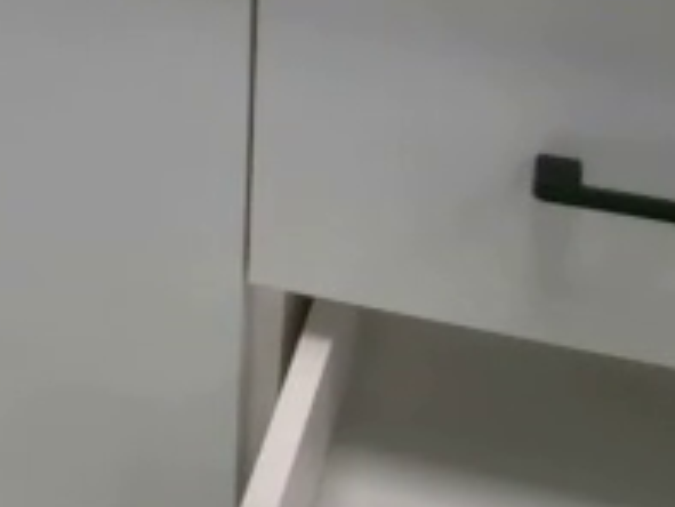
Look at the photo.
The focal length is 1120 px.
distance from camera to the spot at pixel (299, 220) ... 22.4 inches
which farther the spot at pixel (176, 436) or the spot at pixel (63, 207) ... the spot at pixel (176, 436)
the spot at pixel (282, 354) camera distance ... 25.2 inches
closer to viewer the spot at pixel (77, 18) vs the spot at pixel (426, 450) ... the spot at pixel (77, 18)
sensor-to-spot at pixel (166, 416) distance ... 26.6 inches
